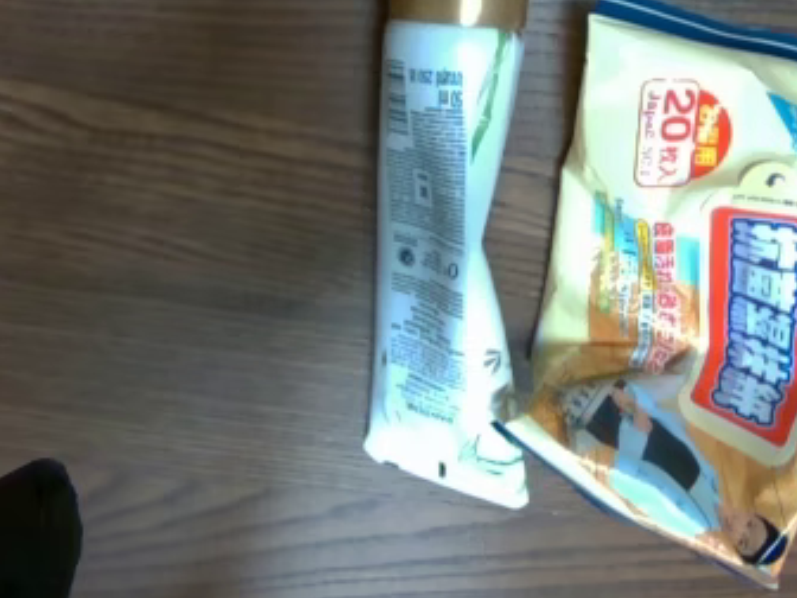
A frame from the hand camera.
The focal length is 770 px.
Query: left or right of the jaws: the yellow packet at [717, 172]
Result: right
